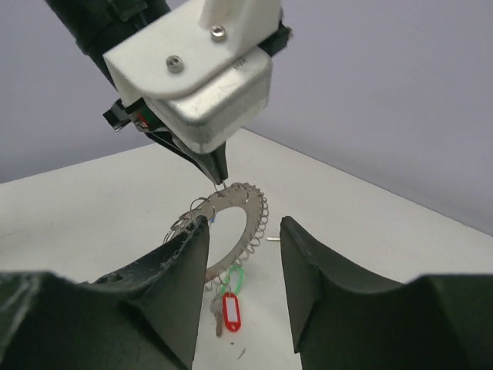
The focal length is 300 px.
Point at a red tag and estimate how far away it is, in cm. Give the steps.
Location: (229, 300)
Edges: (228, 292), (234, 332)
Size in pixels = √((234 − 228)² + (332 − 292)²) = 40 px
Real size ≈ 5.3 cm
Distance from the camera = focal length × real size / size in pixels = 300 × 5.3 / 40 = 39.8 cm
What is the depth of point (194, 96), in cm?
10.1
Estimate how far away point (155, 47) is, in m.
0.10
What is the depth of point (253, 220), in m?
0.35
